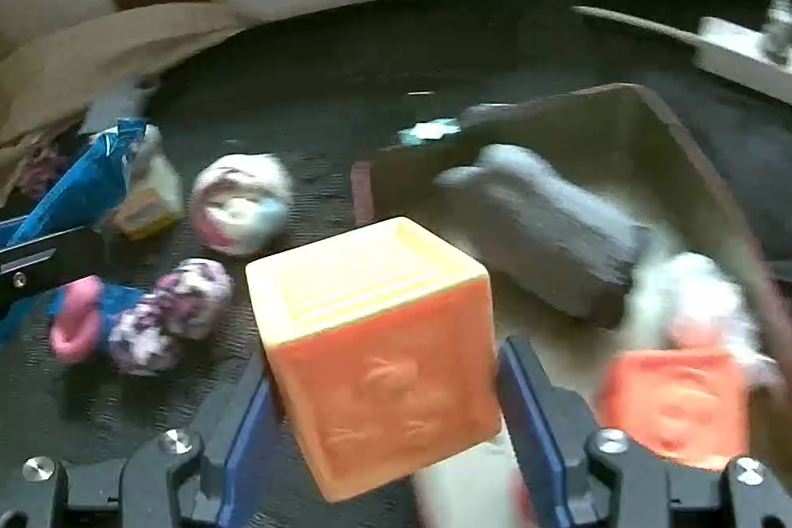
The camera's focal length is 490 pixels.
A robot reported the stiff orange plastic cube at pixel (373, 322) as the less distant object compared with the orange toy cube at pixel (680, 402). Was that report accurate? yes
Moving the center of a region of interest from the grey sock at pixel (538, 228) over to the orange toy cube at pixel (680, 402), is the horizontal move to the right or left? right
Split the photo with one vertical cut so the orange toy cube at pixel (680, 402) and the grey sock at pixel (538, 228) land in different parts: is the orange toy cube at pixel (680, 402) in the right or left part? right
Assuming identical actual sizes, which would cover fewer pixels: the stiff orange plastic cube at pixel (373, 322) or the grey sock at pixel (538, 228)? the grey sock
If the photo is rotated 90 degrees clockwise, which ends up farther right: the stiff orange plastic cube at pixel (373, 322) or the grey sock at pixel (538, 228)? the grey sock
